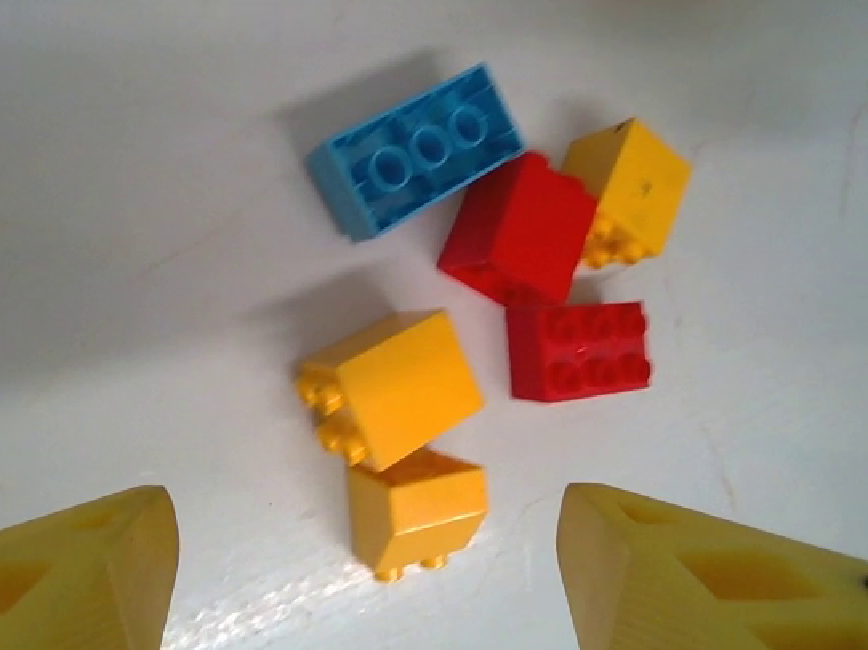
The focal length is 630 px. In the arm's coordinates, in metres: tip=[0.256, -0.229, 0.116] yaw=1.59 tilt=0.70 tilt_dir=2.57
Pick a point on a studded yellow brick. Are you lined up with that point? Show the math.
Studded yellow brick: at (385, 389)
Where the gripper would land if it went straight down: (222, 440)
Error right in the picture ≈ 0.037 m
Error up in the picture ≈ 0.015 m
Picture right, in the arm's axes = (cos(yaw), sin(yaw)) = (cos(1.59), sin(1.59)) = (-0.019, 1.000)
Picture up, in the arm's axes = (-sin(yaw), cos(yaw)) = (-1.000, -0.019)
Move = error right × picture right + error up × picture up = 0.037 × (-0.019, 1.000) + 0.015 × (-1.000, -0.019) = (-0.016, 0.037) m
Goal = tip + move = (0.256, -0.229) + (-0.016, 0.037) = (0.240, -0.192) m
Length of the move = √((-0.016)² + 0.037²) = 0.040 m
Lined up (within 0.02 m)? 0.040 ≥ 0.02, so no
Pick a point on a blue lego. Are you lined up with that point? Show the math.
Blue lego: at (385, 168)
Where the gripper would land if it went straight down: (222, 440)
Error right in the picture ≈ 0.045 m
Error up in the picture ≈ 0.081 m
Picture right, in the arm's axes = (cos(yaw), sin(yaw)) = (cos(1.59), sin(1.59)) = (-0.019, 1.000)
Picture up, in the arm's axes = (-sin(yaw), cos(yaw)) = (-1.000, -0.019)
Move = error right × picture right + error up × picture up = 0.045 × (-0.019, 1.000) + 0.081 × (-1.000, -0.019) = (-0.082, 0.043) m
Goal = tip + move = (0.256, -0.229) + (-0.082, 0.043) = (0.174, -0.186) m
Length of the move = √((-0.082)² + 0.043²) = 0.093 m
Lined up (within 0.02 m)? 0.093 ≥ 0.02, so no
